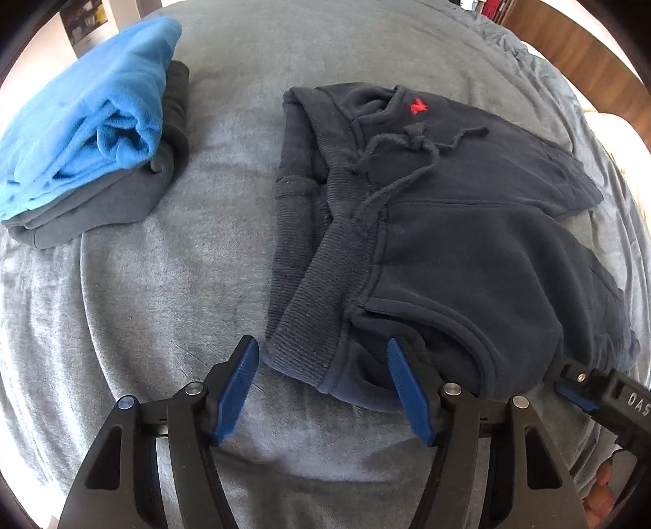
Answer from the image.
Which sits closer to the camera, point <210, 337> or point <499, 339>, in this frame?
point <499, 339>
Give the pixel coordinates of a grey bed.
<163, 264>
